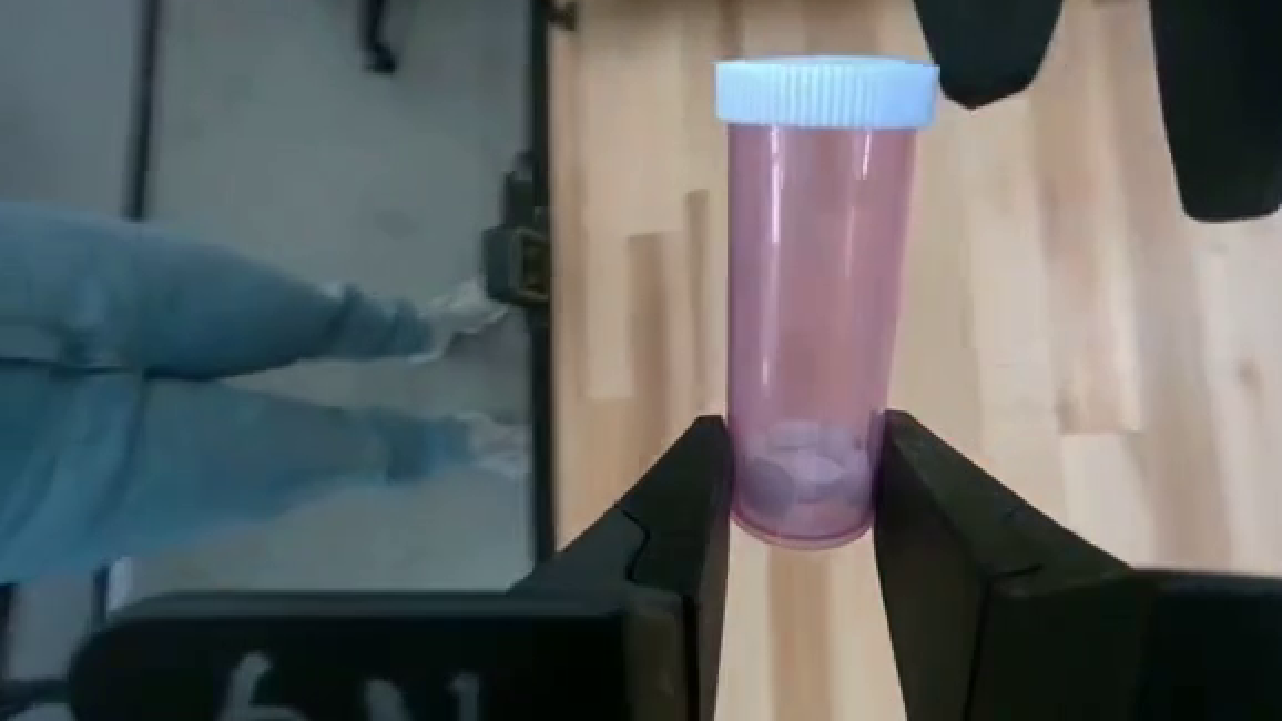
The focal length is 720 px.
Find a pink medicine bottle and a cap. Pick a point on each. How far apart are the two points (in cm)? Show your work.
Pink medicine bottle: at (821, 300), depth ≈ 8.7 cm
Cap: at (826, 89), depth ≈ 7.8 cm
Gap across the image ≈ 2.3 cm
Depth gap = 8.7 - 7.8 = 0.9 cm
Straight-line distance = √(gap across the image² + depth gap²) = √(2.3² + 0.9²) = 2.5 cm
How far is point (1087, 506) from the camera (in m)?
0.412
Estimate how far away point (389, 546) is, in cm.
143.0
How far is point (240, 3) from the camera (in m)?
1.664
